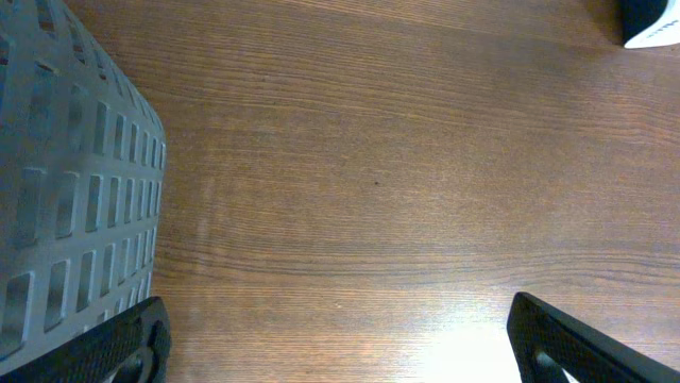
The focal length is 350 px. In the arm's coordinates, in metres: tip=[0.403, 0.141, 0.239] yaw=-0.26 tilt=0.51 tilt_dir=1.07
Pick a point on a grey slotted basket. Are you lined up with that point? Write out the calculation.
Grey slotted basket: pixel (83, 137)
Going straight down, the gripper lands at: (305, 236)
Gap right in the image ≈ -0.103 m
Gap up in the image ≈ 0.058 m
Image right, in the arm's axes = (cos(yaw), sin(yaw)) = (cos(-0.26), sin(-0.26)) = (0.966, -0.257)
Image up, in the arm's axes = (-sin(yaw), cos(yaw)) = (0.257, 0.966)
Move = gap right × image right + gap up × image up = -0.103 × (0.966, -0.257) + 0.058 × (0.257, 0.966) = (-0.085, 0.082) m
Goal = tip + move = (0.403, 0.141) + (-0.085, 0.082) = (0.318, 0.223) m
Distance to move = √((-0.085)² + 0.082²) = 0.118 m
Lined up (within 0.02 m)? 0.118 ≥ 0.02, so no
